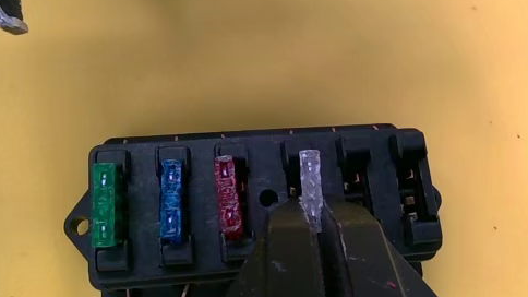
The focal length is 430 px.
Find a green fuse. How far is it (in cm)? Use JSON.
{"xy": [107, 178], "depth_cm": 10.7}
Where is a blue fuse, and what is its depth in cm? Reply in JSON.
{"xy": [170, 180], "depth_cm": 11.0}
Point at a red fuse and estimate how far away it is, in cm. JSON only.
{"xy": [226, 183], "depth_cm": 10.9}
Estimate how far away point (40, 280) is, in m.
0.118
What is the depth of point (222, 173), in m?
0.110
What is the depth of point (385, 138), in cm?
11.9
